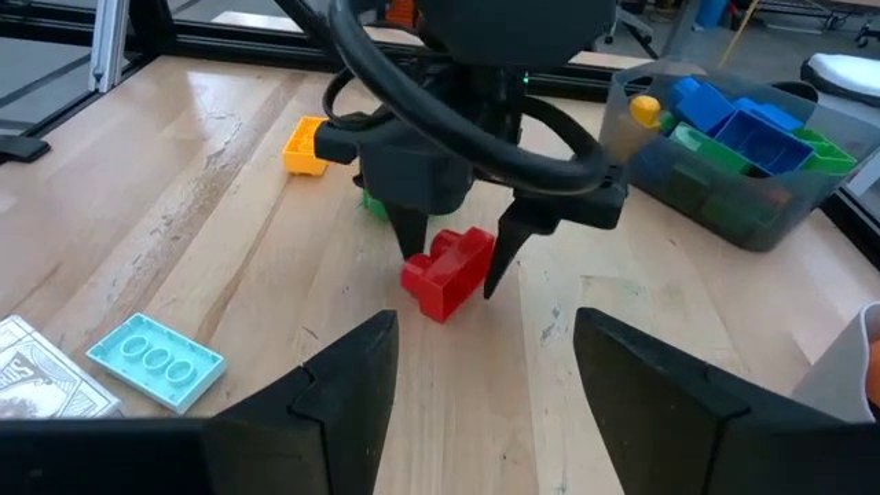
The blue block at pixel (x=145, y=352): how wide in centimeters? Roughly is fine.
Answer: 3 centimetres
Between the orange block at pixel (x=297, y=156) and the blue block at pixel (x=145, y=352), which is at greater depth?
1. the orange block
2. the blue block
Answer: 1
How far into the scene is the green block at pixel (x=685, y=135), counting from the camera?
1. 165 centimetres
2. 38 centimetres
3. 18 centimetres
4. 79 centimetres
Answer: 2
